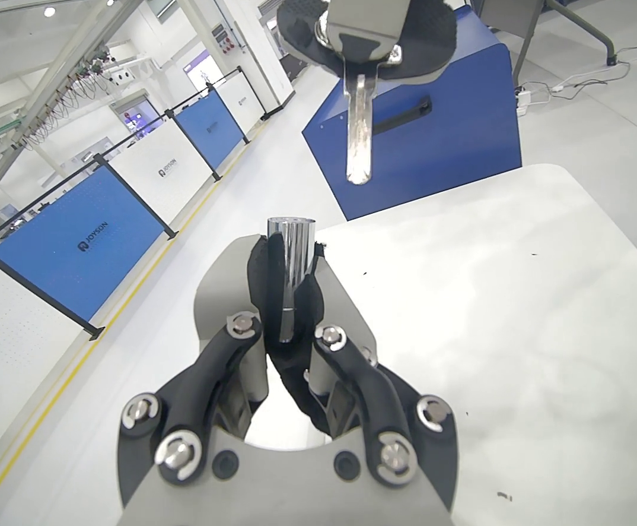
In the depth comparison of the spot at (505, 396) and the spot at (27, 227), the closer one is the spot at (505, 396).
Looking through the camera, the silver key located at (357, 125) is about 0.088 m away.
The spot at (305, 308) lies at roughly 0.110 m from the camera.
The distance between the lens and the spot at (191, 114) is 4.107 m.
